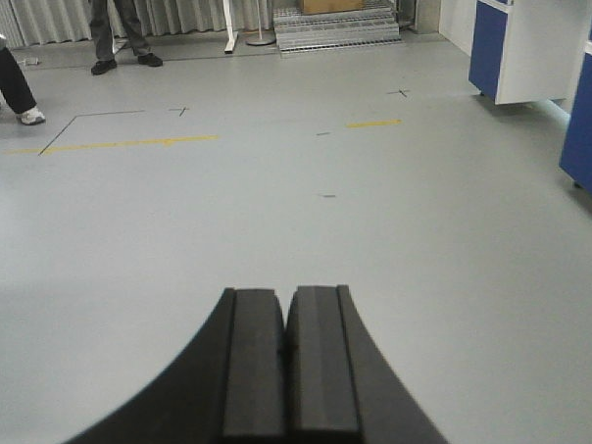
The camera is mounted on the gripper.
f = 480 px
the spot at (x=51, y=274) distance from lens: 160.5cm.
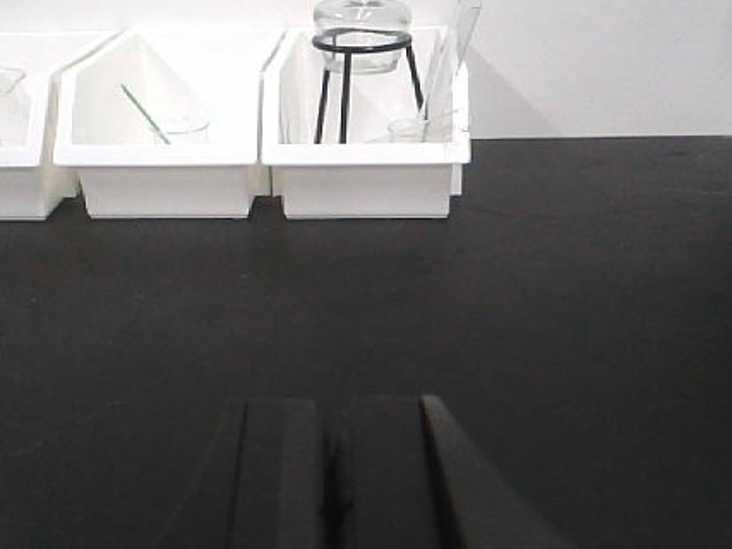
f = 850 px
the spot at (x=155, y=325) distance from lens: 51.9cm.
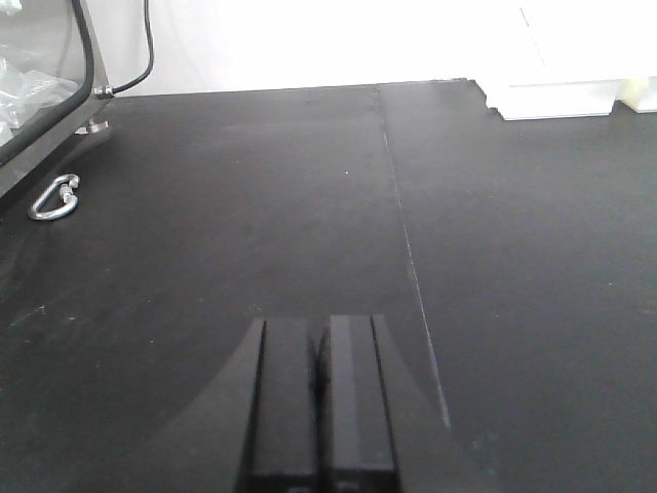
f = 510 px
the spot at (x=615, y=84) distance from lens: 60.7cm.
